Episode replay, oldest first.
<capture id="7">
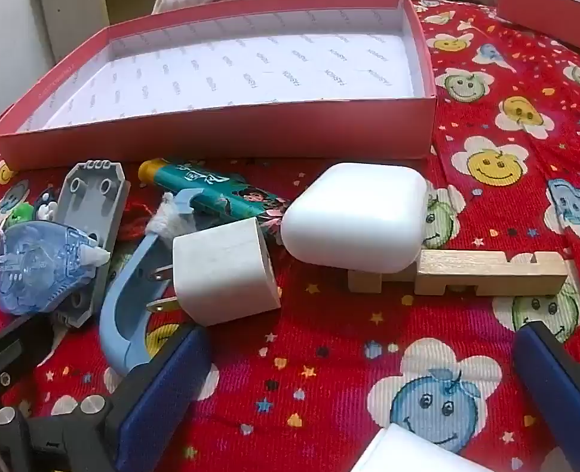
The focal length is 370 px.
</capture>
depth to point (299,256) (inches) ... 5
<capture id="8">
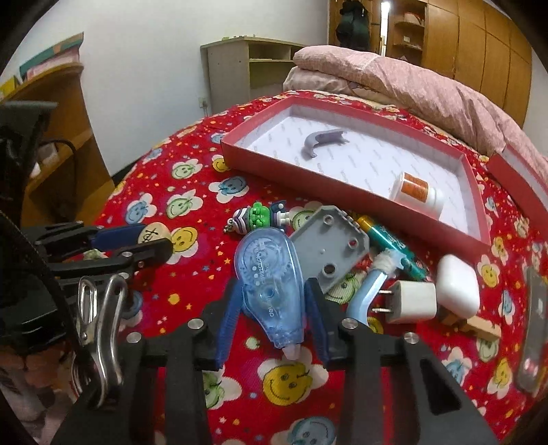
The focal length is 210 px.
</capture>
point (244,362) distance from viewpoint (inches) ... 4
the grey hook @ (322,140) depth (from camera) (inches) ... 9
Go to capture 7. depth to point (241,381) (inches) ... 4
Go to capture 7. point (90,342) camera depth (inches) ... 5
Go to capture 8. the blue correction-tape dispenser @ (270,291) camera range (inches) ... 5
